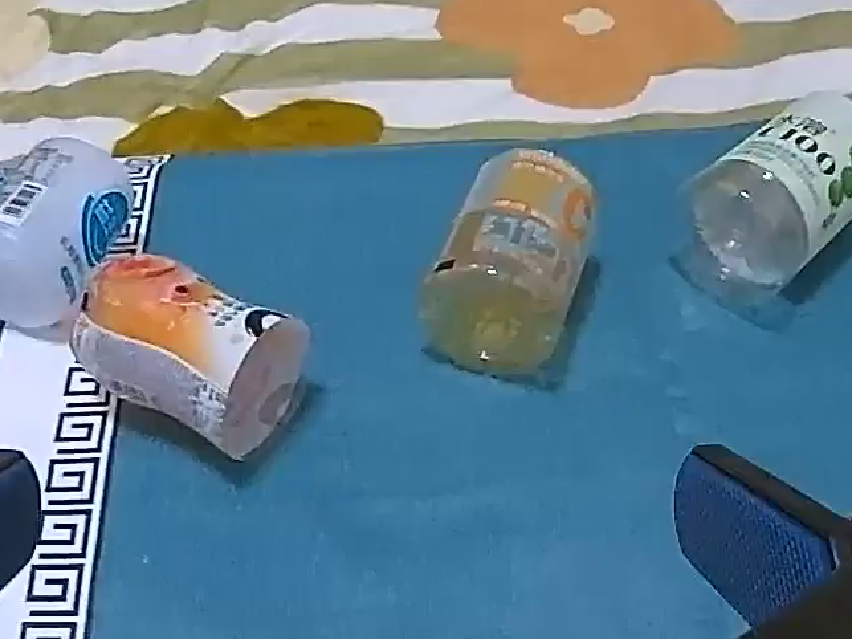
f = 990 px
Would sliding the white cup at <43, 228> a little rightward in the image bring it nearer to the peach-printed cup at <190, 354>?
yes

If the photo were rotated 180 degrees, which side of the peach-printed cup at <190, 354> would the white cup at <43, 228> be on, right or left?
right

